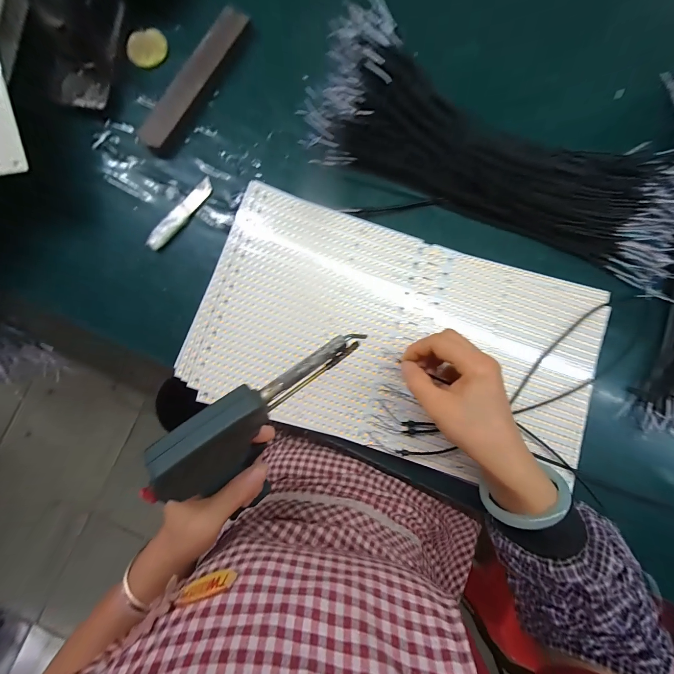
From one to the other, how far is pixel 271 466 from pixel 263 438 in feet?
0.526

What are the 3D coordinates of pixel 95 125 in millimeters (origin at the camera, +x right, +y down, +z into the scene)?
(-306, -268, 365)

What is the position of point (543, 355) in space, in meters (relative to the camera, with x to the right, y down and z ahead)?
(0.232, 0.021, 0.322)

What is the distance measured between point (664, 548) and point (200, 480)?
756mm

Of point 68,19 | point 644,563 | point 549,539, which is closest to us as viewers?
point 549,539

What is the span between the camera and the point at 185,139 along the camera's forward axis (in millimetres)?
357

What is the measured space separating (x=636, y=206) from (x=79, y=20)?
2.178 feet

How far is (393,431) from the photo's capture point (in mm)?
312

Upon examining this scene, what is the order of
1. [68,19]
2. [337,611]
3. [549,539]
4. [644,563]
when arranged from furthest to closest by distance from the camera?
[644,563], [68,19], [549,539], [337,611]

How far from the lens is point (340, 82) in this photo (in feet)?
1.042

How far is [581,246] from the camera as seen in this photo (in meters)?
0.356

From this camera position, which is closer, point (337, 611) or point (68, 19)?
point (337, 611)

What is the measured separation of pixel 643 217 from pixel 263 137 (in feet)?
1.563

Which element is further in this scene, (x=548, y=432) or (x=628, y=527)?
(x=628, y=527)

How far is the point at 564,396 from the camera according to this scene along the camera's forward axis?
31.6cm

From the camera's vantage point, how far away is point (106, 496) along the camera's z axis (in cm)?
105.7

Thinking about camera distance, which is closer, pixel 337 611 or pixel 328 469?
pixel 337 611

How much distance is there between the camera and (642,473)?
1.161ft

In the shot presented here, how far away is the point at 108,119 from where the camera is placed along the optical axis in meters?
0.357

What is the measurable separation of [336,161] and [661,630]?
534 mm

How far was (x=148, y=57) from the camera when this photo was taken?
358mm

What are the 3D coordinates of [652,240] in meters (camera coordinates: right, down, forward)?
(0.390, -0.120, 0.356)

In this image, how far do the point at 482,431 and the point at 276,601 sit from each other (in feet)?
0.603
